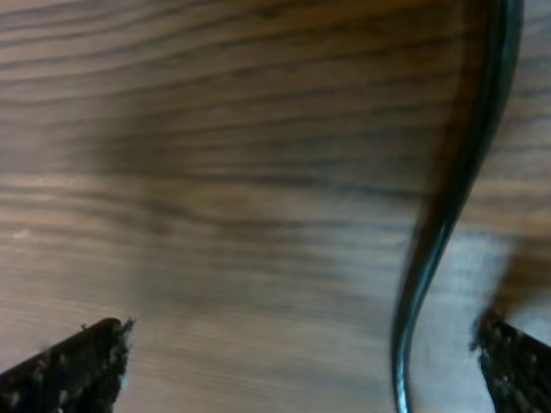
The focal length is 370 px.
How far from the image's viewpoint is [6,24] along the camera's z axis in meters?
0.093

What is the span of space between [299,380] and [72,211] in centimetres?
9.3

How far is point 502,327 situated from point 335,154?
57mm

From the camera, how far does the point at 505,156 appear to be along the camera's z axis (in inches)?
2.71

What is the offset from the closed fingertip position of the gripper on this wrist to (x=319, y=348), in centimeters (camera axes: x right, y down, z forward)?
(0.7, 1.1, 2.2)

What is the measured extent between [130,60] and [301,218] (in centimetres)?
5.4

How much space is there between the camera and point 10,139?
0.372 ft

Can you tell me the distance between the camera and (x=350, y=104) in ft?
0.244

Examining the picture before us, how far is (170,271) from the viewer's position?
0.121 m

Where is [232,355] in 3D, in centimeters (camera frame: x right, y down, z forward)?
(-1.5, 5.3, 13.4)

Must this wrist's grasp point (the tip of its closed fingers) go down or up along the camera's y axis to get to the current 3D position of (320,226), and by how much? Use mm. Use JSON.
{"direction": "up", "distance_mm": 29}

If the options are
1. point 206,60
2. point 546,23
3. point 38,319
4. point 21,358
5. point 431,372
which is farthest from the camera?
point 21,358

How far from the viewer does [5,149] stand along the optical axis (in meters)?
0.117

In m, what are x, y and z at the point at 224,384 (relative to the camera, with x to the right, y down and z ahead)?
(-0.020, 0.069, 0.146)

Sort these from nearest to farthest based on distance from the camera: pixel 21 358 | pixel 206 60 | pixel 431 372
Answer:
pixel 206 60 < pixel 431 372 < pixel 21 358

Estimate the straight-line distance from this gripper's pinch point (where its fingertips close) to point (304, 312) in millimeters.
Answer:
16

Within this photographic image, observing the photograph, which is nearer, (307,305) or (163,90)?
(163,90)

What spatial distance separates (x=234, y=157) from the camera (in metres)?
0.090

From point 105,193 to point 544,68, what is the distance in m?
0.110

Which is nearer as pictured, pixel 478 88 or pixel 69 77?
pixel 478 88

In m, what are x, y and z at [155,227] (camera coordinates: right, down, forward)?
(-0.035, 0.006, 0.112)

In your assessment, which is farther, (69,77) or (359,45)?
(69,77)

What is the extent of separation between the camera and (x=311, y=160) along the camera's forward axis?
0.275 ft

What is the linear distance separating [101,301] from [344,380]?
9.2 cm

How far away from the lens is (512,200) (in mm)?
73

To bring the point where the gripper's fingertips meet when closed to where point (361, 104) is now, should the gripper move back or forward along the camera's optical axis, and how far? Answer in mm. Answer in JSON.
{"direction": "back", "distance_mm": 21}

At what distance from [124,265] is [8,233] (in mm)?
47
